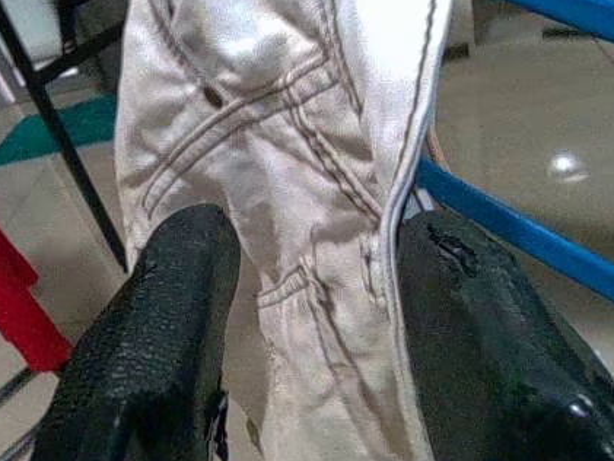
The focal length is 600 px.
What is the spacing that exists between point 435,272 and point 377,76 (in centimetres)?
3.6

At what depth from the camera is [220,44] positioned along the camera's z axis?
130 mm

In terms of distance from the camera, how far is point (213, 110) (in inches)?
5.53

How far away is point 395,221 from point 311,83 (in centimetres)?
4.0

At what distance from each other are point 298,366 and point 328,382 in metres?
0.010

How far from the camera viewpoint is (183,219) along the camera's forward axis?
9.0 centimetres

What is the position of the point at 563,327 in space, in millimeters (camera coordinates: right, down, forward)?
(29, 11, 68)

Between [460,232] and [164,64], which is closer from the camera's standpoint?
[460,232]

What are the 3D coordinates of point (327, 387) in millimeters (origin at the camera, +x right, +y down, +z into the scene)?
(5, 37, 143)

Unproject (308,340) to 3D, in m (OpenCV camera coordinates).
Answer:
(0.000, 0.027, 0.144)

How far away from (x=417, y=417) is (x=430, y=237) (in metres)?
0.033

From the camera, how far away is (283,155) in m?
0.134

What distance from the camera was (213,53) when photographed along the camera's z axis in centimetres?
13.3

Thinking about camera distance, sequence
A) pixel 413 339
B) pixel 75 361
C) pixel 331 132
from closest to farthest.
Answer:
pixel 75 361 → pixel 413 339 → pixel 331 132

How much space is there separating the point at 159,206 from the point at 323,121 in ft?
0.187

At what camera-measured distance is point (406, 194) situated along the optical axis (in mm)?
95

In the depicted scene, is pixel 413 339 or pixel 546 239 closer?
pixel 413 339

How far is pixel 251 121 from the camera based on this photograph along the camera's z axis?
13.5 centimetres

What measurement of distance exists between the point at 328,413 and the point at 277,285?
0.108 ft

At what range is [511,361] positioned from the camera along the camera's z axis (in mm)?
64

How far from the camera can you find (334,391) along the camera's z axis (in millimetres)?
141

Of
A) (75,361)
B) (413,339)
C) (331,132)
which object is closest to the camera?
(75,361)

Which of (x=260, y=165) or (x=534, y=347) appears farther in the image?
(x=260, y=165)
